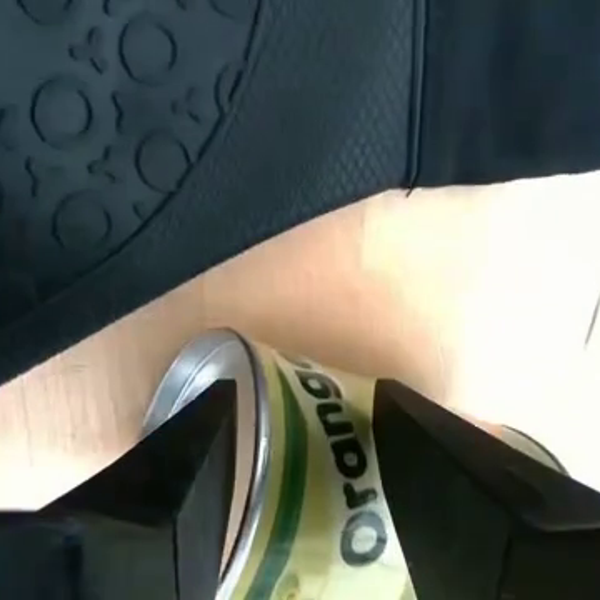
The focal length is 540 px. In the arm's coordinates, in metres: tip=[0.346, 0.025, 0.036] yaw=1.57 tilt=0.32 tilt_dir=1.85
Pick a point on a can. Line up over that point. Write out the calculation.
Can: pixel (312, 544)
Going straight down, the gripper lands at: (303, 399)
Error right in the image ≈ -0.005 m
Error up in the image ≈ -0.019 m
Image right, in the arm's axes = (cos(yaw), sin(yaw)) = (cos(1.57), sin(1.57)) = (0.001, 1.000)
Image up, in the arm's axes = (-sin(yaw), cos(yaw)) = (-1.000, 0.001)
Move = error right × image right + error up × image up = -0.005 × (0.001, 1.000) + (-0.019) × (-1.000, 0.001) = (0.019, -0.005) m
Target = tip + move = (0.346, 0.025) + (0.019, -0.005) = (0.365, 0.020) m
Distance to move = √(0.019² + (-0.005)²) = 0.01965 m
Already lined up (within 0.02 m)? 0.01965 < 0.02, so yes
